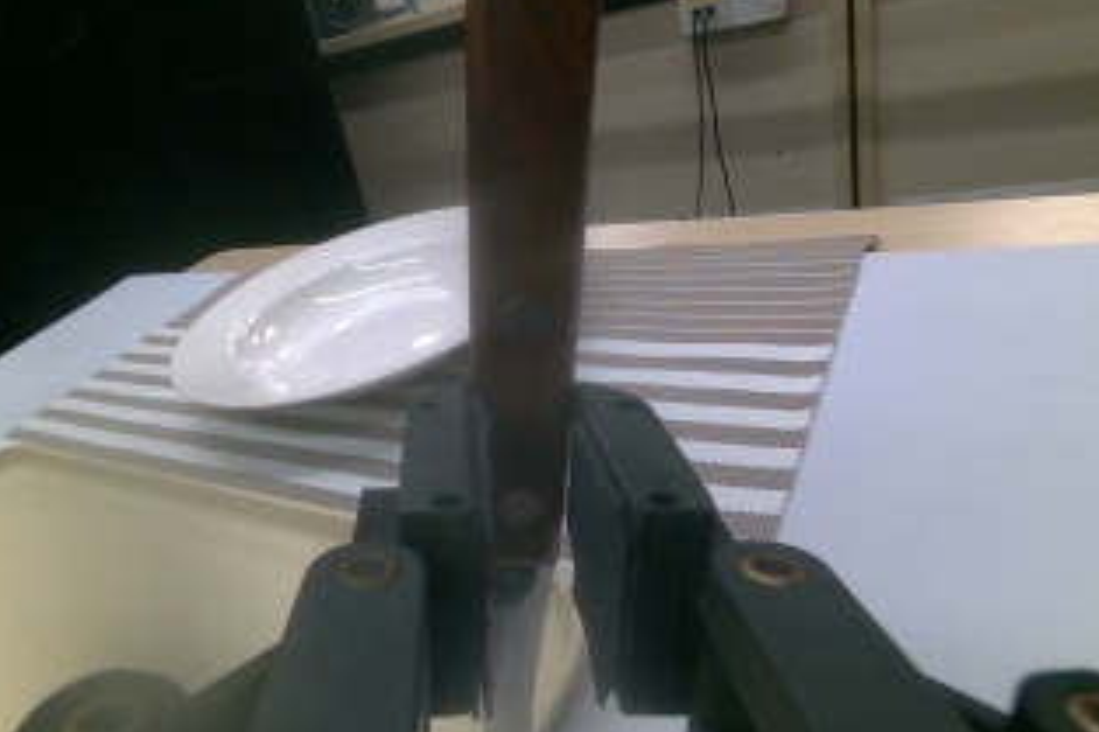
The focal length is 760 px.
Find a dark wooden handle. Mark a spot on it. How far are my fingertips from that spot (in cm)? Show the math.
Where the fingertips would meet: pixel (514, 446), depth ≈ 11.2 cm
Dark wooden handle: pixel (530, 19), depth ≈ 7.5 cm
Forward = object depth − fingertip depth = 7.5 − 11.2 = -3.7 cm
Right of the fingertips ≈ -0.1 cm
Down from the fingertips ≈ -4.5 cm
Distance = √(forward² + right² + down²) = √((-3.7)² + (-0.1)² + (-4.5)²) = 5.8 cm
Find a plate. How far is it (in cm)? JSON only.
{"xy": [355, 313], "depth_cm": 45.4}
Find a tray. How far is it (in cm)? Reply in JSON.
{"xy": [64, 569], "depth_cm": 32.1}
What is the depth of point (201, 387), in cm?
37.0
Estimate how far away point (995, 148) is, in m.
1.224
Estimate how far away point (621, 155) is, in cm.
151.5
